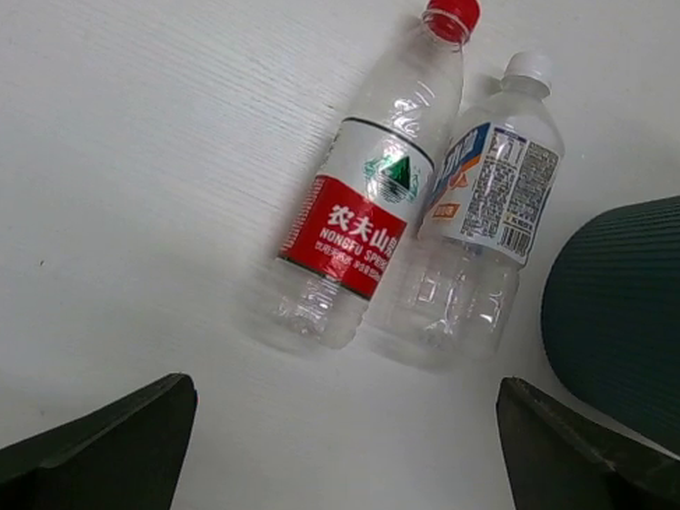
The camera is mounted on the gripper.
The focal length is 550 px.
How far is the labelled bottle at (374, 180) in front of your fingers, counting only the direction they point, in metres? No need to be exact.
Something like 0.17 metres.
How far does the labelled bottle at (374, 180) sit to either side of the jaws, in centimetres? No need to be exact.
For the labelled bottle at (374, 180): 1 centimetre to the right.
